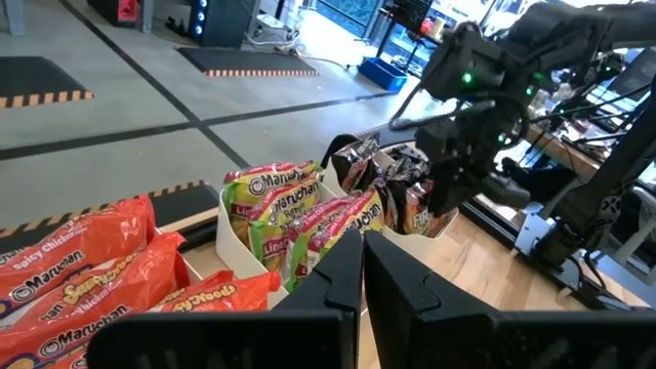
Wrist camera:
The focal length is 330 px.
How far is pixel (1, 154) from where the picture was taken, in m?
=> around 1.379 m
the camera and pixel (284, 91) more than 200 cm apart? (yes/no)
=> yes
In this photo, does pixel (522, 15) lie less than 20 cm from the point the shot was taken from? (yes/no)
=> no
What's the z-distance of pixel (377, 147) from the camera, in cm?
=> around 54.1 cm
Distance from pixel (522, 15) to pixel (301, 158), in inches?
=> around 73.2 in
